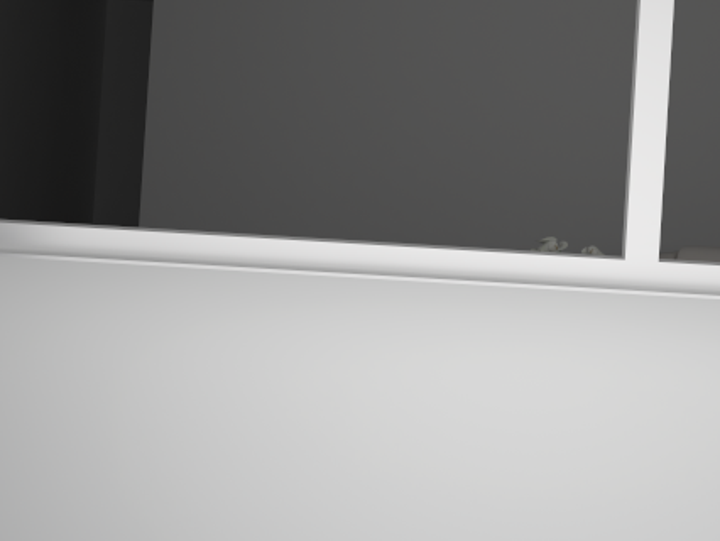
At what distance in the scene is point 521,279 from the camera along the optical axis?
3510 mm

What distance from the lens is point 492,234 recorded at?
9203 millimetres

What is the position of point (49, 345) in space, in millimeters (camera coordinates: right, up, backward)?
(-791, -187, -3988)

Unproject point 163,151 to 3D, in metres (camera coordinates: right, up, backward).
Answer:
(-1.21, 0.74, -9.37)

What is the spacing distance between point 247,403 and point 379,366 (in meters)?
0.35

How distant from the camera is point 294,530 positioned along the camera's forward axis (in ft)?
13.0

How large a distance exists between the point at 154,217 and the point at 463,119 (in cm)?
200

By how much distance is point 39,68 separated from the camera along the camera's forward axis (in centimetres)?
1172

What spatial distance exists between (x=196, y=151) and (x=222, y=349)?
5522mm

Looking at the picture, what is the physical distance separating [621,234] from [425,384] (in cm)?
544

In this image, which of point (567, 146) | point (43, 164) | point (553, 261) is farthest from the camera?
point (43, 164)

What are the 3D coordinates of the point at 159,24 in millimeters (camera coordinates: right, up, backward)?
(-1237, 1523, -9312)

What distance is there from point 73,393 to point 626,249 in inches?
58.6

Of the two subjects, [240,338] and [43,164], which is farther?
[43,164]

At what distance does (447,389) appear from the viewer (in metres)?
3.89

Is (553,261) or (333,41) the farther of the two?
(333,41)

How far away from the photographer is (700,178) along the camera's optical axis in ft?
29.7

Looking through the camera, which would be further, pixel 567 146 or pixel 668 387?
pixel 567 146

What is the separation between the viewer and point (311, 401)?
3931 mm

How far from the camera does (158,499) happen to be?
3991 millimetres

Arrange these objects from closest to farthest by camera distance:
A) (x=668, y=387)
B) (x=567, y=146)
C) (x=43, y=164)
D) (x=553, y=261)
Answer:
(x=553, y=261) → (x=668, y=387) → (x=567, y=146) → (x=43, y=164)

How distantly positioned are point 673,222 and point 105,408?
574 centimetres

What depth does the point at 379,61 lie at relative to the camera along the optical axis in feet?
30.1
